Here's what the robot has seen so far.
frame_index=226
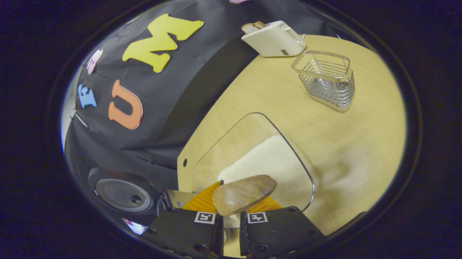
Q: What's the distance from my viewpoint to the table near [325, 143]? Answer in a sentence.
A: The table near [325, 143] appears at a camera distance of 177 mm.
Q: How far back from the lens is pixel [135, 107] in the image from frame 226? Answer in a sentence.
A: Measured from the camera, pixel [135, 107] in the image from frame 226 is 505 mm away.
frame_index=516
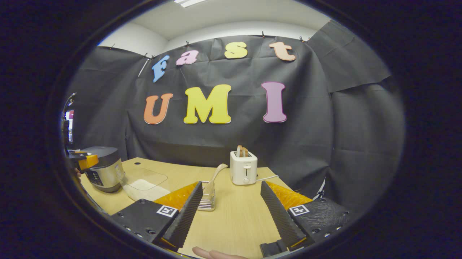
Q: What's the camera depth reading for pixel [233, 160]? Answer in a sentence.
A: The distance between the lens and pixel [233, 160] is 566 mm.
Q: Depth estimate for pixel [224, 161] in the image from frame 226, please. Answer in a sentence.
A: The picture puts pixel [224, 161] in the image from frame 226 at a depth of 378 mm.
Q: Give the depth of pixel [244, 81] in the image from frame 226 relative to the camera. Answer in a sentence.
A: The distance from the camera to pixel [244, 81] in the image from frame 226 is 471 mm.
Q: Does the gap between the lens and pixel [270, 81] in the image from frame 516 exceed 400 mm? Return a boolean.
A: True
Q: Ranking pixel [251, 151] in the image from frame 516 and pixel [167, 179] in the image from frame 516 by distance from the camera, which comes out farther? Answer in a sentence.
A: Between pixel [251, 151] in the image from frame 516 and pixel [167, 179] in the image from frame 516, the one lying at greater depth is pixel [251, 151] in the image from frame 516.
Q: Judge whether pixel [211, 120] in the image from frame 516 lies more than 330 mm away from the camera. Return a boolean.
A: True
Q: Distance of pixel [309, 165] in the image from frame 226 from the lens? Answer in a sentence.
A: The estimated depth of pixel [309, 165] in the image from frame 226 from the camera is 189 mm.
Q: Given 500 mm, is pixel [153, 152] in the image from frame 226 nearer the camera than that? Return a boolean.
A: False
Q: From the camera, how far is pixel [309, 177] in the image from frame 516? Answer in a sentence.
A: In camera coordinates, pixel [309, 177] in the image from frame 516 has a depth of 643 mm.
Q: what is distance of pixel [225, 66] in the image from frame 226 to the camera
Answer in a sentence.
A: Pixel [225, 66] in the image from frame 226 appears at a camera distance of 481 mm.
